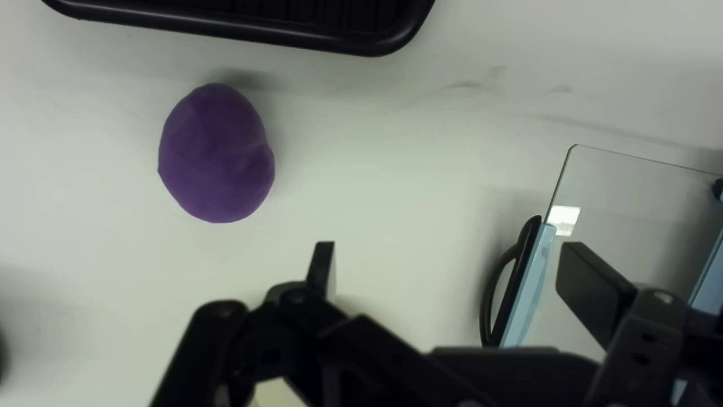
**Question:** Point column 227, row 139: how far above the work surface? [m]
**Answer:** 0.058 meters

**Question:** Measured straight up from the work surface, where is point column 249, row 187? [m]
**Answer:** 0.054 meters

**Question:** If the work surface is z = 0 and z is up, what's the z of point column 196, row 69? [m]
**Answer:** 0.000 meters

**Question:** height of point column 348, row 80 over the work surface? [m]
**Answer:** 0.000 meters

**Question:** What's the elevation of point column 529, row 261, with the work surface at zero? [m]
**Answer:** 0.052 meters

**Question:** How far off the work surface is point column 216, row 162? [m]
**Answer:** 0.063 meters

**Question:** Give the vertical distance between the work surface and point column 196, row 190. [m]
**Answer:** 0.062 meters

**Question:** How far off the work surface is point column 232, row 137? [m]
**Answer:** 0.056 meters

